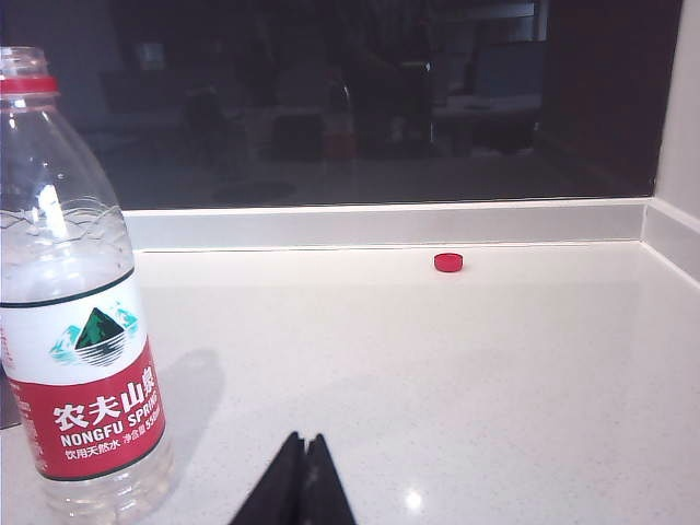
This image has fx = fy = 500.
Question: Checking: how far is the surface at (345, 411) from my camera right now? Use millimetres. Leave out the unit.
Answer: 342

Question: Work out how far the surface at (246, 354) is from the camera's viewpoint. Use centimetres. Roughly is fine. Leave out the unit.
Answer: 42

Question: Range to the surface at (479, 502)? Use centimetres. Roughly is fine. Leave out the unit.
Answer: 26

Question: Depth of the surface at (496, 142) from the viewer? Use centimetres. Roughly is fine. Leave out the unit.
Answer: 64

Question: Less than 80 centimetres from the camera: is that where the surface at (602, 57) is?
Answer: Yes

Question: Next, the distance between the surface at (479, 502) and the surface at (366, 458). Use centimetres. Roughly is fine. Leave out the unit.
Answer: 7

